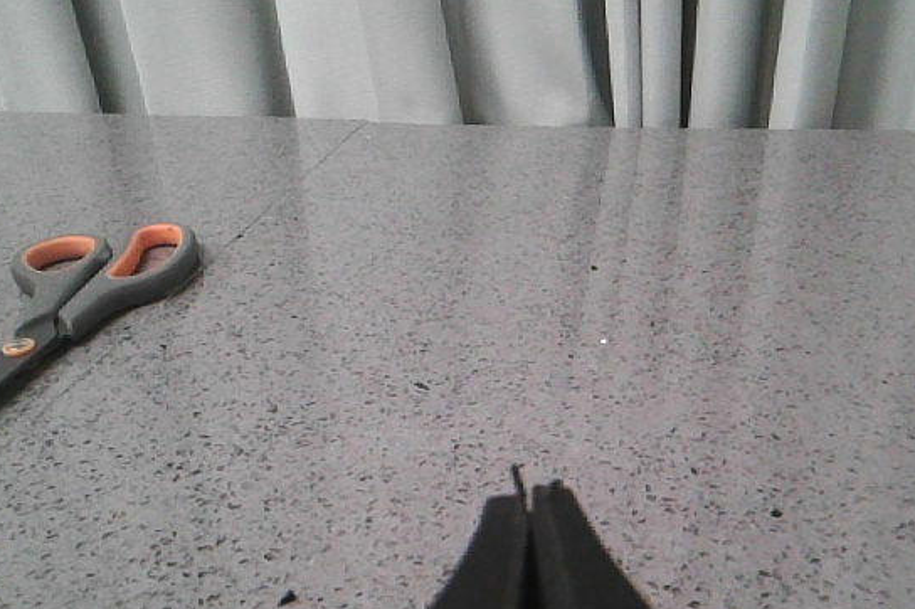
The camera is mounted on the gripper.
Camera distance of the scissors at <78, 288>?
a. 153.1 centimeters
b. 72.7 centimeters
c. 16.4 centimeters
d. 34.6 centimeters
d
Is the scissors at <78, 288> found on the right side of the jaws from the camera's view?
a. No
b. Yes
a
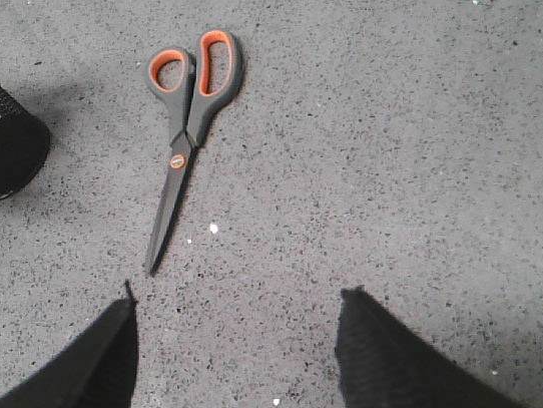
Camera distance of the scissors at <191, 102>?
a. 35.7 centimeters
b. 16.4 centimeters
a
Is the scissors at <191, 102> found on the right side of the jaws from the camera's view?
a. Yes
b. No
b
